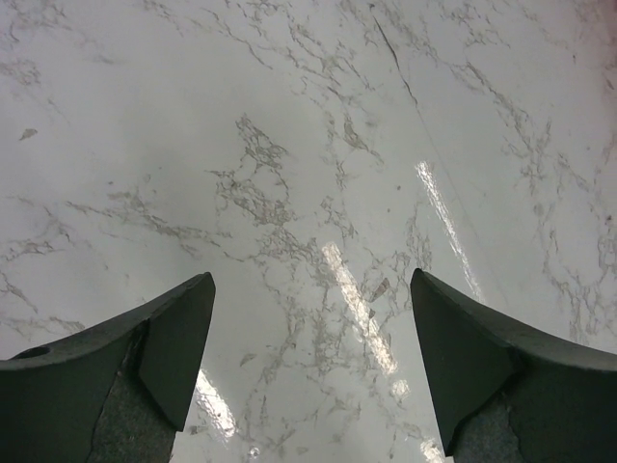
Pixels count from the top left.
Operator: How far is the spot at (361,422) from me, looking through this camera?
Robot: 32.7 cm
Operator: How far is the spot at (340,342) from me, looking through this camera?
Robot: 32.3 cm
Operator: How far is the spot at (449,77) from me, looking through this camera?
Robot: 35.8 cm
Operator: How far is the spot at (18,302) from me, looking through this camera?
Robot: 26.0 cm
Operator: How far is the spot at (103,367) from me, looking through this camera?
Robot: 7.3 cm
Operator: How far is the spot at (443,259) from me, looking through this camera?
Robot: 35.2 cm
